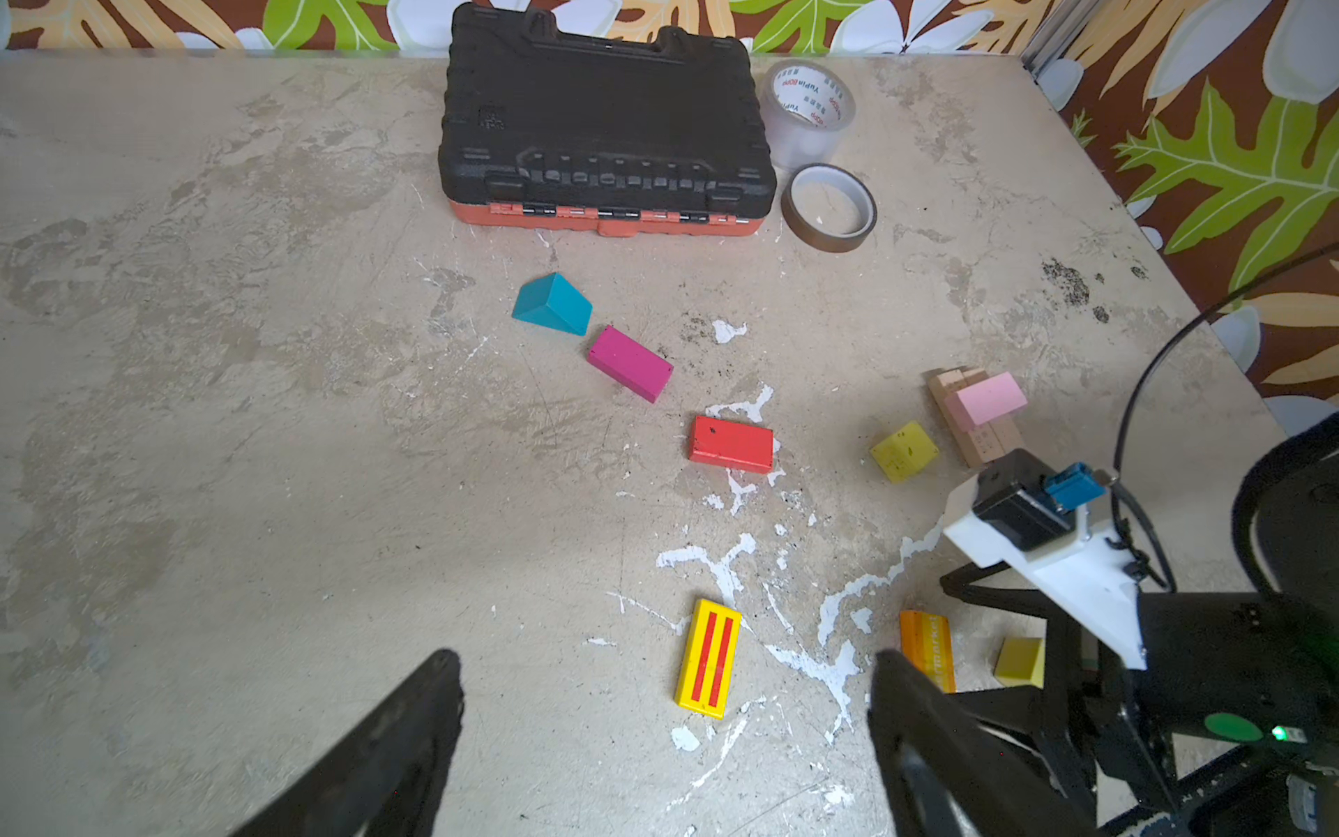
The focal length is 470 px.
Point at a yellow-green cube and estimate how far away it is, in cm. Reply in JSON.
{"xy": [904, 451], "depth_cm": 34.6}
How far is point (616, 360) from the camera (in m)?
0.35
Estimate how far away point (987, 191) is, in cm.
52.3
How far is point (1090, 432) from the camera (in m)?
0.42
